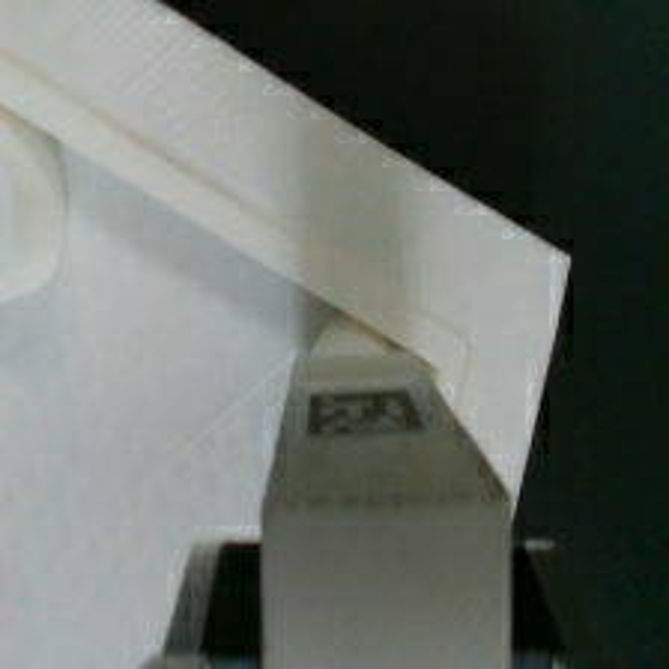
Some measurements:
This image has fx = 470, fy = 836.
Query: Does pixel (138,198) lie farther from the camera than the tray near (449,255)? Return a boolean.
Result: true
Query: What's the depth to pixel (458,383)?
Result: 12.7 cm
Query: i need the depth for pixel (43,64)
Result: 12.2 cm
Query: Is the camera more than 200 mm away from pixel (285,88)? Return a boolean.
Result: false
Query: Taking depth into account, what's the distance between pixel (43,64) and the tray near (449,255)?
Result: 10.9 cm
